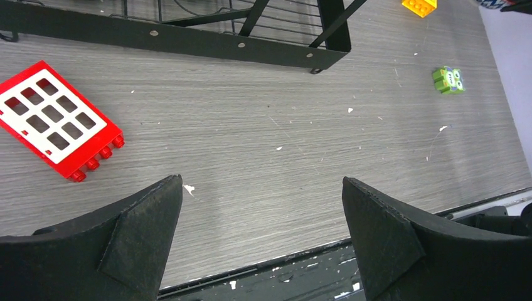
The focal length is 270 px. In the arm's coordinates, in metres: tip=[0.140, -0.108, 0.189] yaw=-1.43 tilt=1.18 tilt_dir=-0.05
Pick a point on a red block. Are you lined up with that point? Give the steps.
Red block: pixel (50, 117)
Spot straight below the gripper: (195, 205)
Error right in the picture ≈ -0.142 m
Error up in the picture ≈ 0.072 m
Picture right, in the arm's axes = (cos(yaw), sin(yaw)) = (cos(-1.43), sin(-1.43)) = (0.140, -0.990)
Picture up, in the arm's axes = (-sin(yaw), cos(yaw)) = (0.990, 0.140)
Move = error right × picture right + error up × picture up = -0.142 × (0.140, -0.990) + 0.072 × (0.990, 0.140) = (0.051, 0.151) m
Target = tip + move = (0.140, -0.108) + (0.051, 0.151) = (0.191, 0.043) m
Length of the move = √(0.051² + 0.151²) = 0.159 m
Lined up (within 0.02 m)? 0.159 ≥ 0.02, so no
